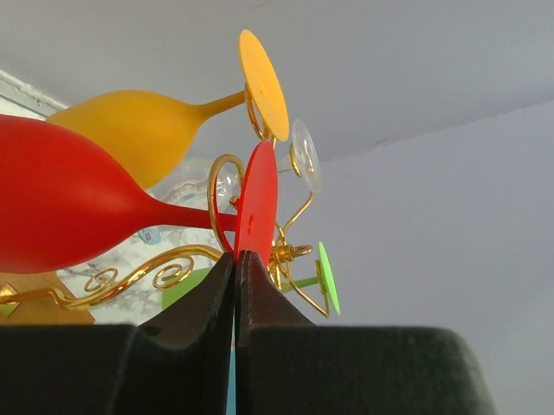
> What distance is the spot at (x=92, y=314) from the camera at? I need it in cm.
The depth is 49.1 cm.
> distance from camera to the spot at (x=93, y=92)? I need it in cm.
The spot at (x=93, y=92) sits about 52.7 cm away.
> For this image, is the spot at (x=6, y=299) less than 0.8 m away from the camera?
yes
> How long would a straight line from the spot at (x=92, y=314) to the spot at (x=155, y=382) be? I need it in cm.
52.6 cm or so.
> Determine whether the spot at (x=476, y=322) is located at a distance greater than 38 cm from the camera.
yes
